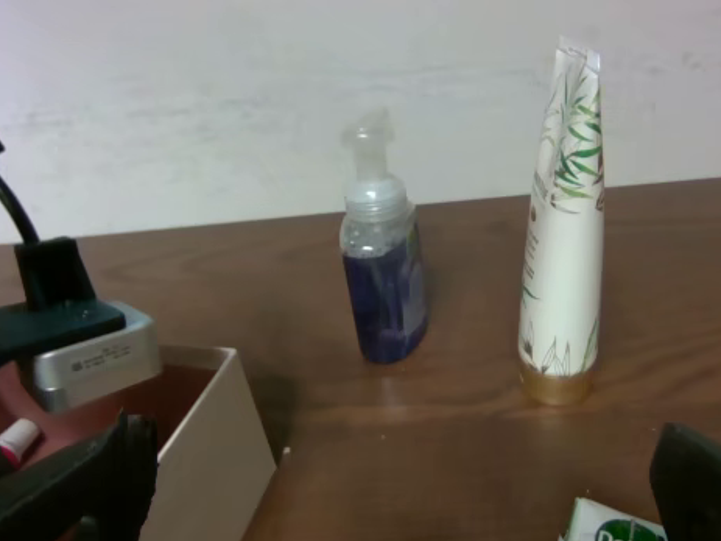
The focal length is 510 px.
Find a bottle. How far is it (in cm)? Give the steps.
Location: (380, 239)
Edge pixels: (339, 241), (417, 232)
Size in pixels = √((417 - 339)² + (241 - 232)²) = 79 px
True size ≈ 5.4 cm
Distance = focal length × true size / size in pixels = 510 × 5.4 / 79 = 34.9 cm
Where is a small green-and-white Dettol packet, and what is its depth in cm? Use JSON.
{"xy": [609, 533], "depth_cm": 21.6}
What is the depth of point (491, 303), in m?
0.424
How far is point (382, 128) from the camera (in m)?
0.549
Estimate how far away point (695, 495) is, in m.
0.082
